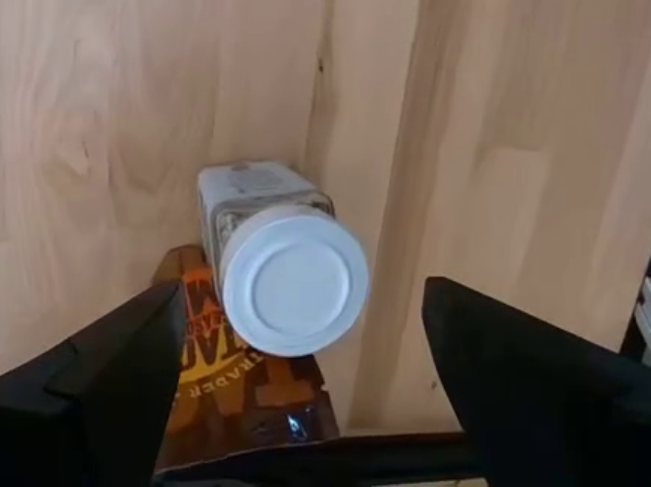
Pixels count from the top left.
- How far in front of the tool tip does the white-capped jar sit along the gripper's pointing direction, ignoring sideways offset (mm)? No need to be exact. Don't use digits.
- thirty millimetres
